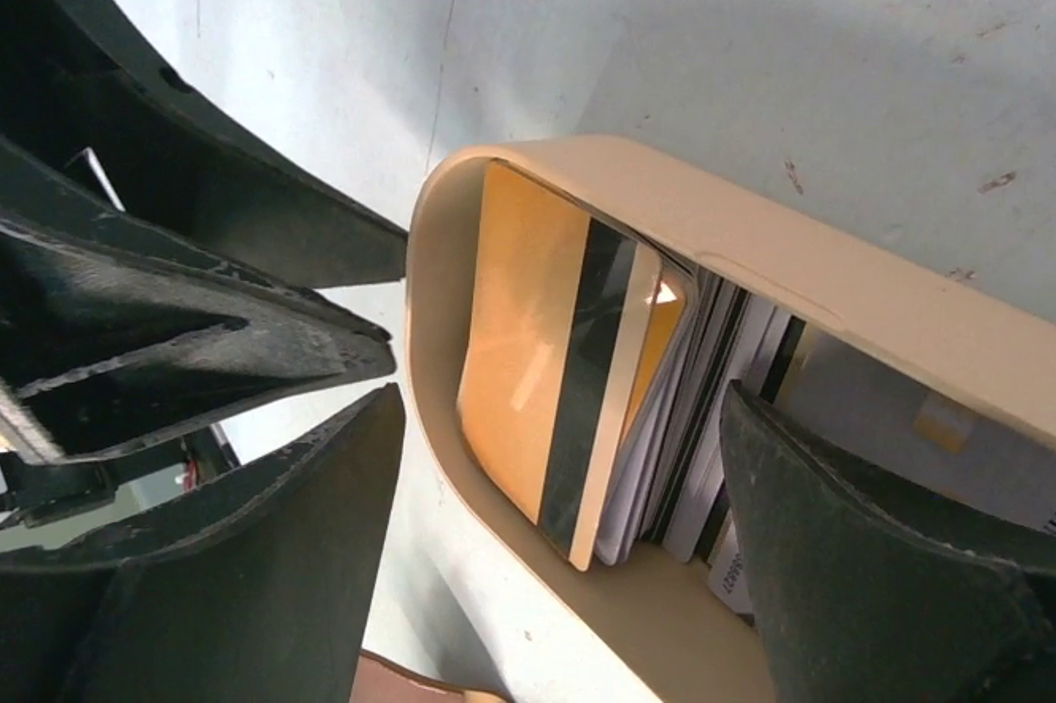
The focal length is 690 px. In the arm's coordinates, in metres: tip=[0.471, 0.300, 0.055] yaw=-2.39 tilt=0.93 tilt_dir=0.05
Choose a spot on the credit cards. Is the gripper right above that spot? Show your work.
Credit cards: at (683, 402)
Going straight down, the gripper lands at: (571, 395)
Error right in the picture: about 0.020 m
Error up in the picture: about 0.001 m
Picture right, in the arm's axes = (cos(yaw), sin(yaw)) = (cos(-2.39), sin(-2.39)) = (-0.731, -0.683)
Picture up, in the arm's axes = (-sin(yaw), cos(yaw)) = (0.683, -0.731)
Move = error right * picture right + error up * picture up = 0.020 * (-0.731, -0.683) + 0.001 * (0.683, -0.731) = (-0.014, -0.014) m
Target = tip + move = (0.471, 0.300) + (-0.014, -0.014) = (0.457, 0.286) m
Length of the move = sqrt((-0.014)^2 + (-0.014)^2) = 0.01980 m
Lined up (within 0.02 m)? 0.01980 < 0.02, so yes
